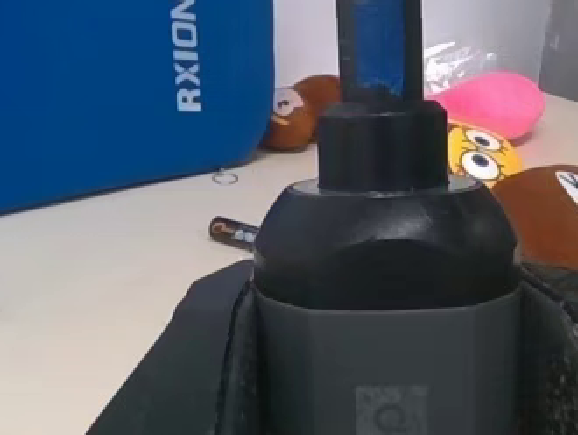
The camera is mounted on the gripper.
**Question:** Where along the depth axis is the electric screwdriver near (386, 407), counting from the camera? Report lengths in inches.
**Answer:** Approximately 3.1 inches.

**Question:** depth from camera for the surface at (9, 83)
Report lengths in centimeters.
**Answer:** Somewhere near 40.3 centimeters.

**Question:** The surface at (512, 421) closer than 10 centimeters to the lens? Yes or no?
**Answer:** Yes

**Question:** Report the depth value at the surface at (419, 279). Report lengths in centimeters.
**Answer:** I'd estimate 7.8 centimeters.

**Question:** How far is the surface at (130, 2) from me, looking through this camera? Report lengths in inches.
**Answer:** Around 16.7 inches.

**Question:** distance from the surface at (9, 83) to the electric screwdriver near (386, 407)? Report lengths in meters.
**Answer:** roughly 0.379 meters

